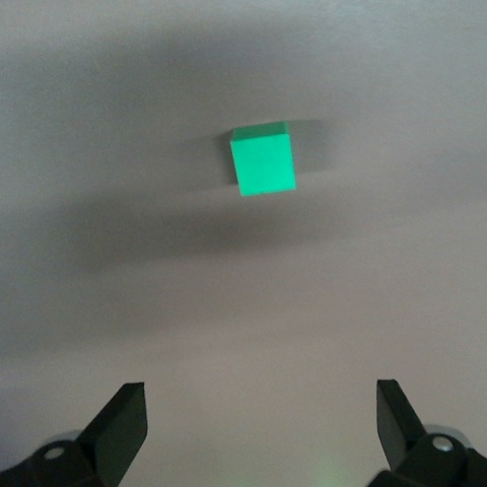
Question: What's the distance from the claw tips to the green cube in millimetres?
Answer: 136

